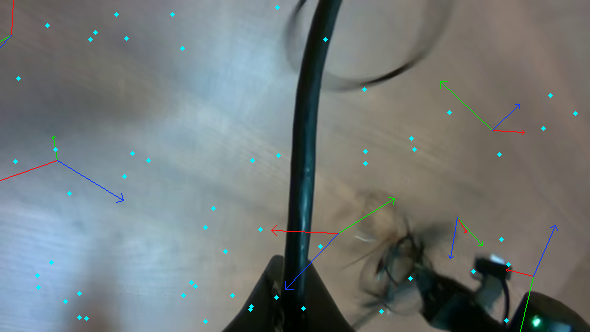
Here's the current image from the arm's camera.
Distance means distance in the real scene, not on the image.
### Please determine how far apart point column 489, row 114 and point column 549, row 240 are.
475 millimeters

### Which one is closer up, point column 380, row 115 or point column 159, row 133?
Point column 159, row 133

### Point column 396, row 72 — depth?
376 millimeters

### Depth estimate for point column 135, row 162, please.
291 millimeters

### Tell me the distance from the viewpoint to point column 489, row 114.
474 millimeters

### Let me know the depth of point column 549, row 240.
721 millimeters

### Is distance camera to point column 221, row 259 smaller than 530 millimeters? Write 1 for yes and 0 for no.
1

